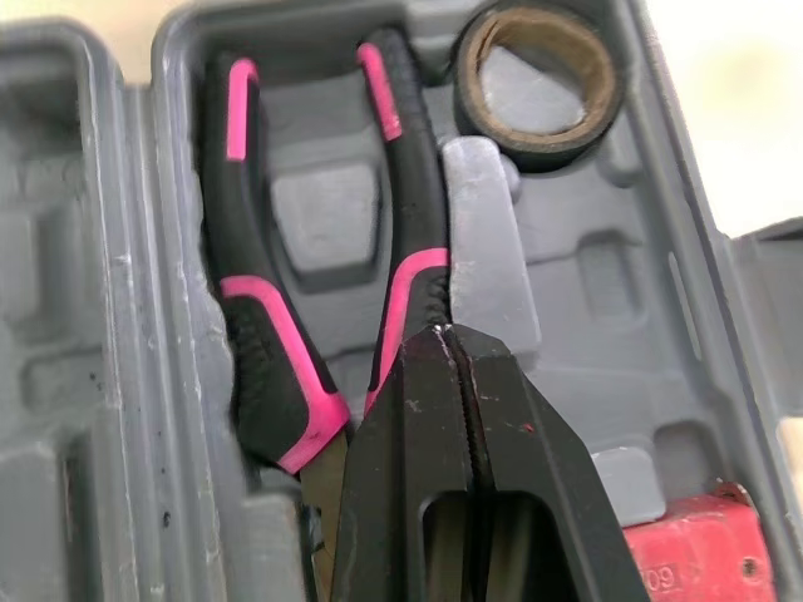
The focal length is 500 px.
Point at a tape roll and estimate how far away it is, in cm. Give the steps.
Pixel: (541, 80)
Edge pixels: (462, 39), (605, 129)
Span in pixels = sqrt((605 - 462)^2 + (129 - 39)^2) = 169 px
Physical span ≈ 4.1 cm
Distance = focal length * physical span / span in pixels = 500 * 4.1 / 169 = 12.1 cm
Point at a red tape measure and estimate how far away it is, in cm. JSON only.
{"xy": [703, 559], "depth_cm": 9.8}
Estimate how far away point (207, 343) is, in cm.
10.8
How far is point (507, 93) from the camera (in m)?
0.121
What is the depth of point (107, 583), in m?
0.096
